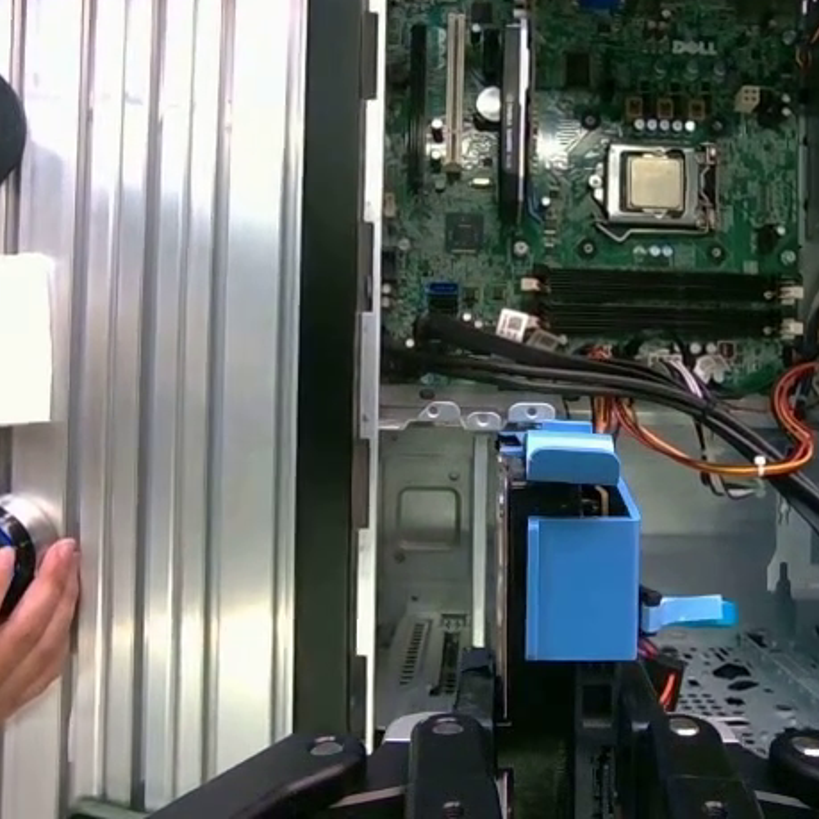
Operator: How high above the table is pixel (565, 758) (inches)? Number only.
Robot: 11.4
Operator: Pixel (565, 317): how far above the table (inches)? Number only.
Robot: 0.9
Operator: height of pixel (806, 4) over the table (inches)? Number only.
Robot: 0.8
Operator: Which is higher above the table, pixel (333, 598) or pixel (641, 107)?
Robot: pixel (333, 598)
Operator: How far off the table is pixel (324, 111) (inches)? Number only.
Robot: 6.9
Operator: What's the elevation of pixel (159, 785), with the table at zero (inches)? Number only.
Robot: 0.0
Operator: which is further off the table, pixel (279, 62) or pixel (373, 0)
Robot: pixel (373, 0)
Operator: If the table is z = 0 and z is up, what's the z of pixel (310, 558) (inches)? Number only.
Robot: 6.9
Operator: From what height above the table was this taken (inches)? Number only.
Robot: 16.4
